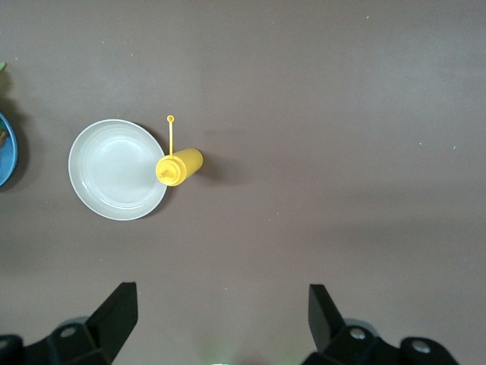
[request] Operator check: the yellow squeeze bottle near (x=175, y=167) left or right of TCP?
[reply] left
[request] I need the approach-axis distance from the fingertips to the yellow squeeze bottle near (x=175, y=167). (in m)
[reply] around 0.275 metres
[request] Homework: given the wrist camera view, must the robot's hand move up or down to point directly at the yellow squeeze bottle near (x=175, y=167)?
[reply] up
